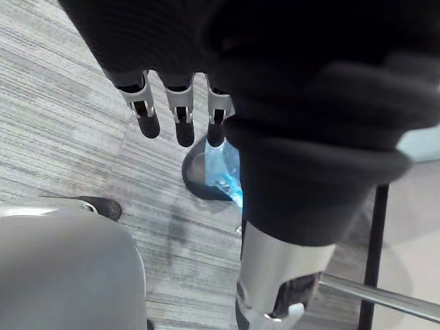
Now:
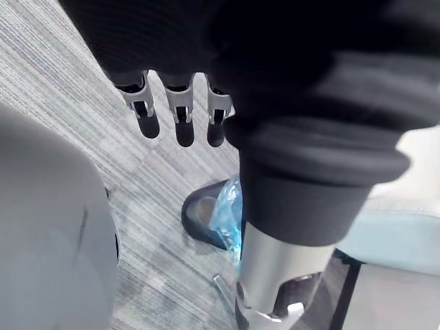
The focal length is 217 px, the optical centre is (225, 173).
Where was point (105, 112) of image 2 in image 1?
[64, 100]
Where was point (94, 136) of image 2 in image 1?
[63, 130]
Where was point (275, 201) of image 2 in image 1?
on the gripper
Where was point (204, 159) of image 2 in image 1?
hidden
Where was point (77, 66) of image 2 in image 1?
[15, 61]
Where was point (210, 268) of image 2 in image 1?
[230, 222]
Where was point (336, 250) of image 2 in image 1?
hidden
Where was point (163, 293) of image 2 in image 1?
[192, 258]
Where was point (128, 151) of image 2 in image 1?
[105, 134]
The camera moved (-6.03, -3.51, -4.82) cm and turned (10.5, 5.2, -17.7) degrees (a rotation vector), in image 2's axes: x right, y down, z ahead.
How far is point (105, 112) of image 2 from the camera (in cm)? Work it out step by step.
Match in image 1: (64, 100)
Lens distortion: small
Without the rotation = (64, 100) rotated by (-10.5, -5.2, 17.7) degrees = (68, 91)
Shift in x = 68 - 105 = -37 px
Pixels from centre = 68 - 225 = -157 px
Depth = (focal length × move right - pixels from centre × move ahead) / shift = (217 × (-6.03) - (-157) × (-4.82)) / (-37) = (-1308.51 - 756.74) / (-37) = -2065.25 / (-37) = 55.8 cm
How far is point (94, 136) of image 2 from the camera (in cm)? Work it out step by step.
Match in image 1: (63, 130)
Lens distortion: small
Without the rotation = (63, 130) rotated by (-10.5, -5.2, 17.7) degrees = (54, 117)
Shift in x = 54 - 94 = -40 px
Pixels from centre = 54 - 225 = -171 px
Depth = (focal length × move right - pixels from centre × move ahead) / shift = (217 × (-6.03) - (-171) × (-4.82)) / (-40) = (-1308.51 - 824.22) / (-40) = -2132.73 / (-40) = 53.3 cm
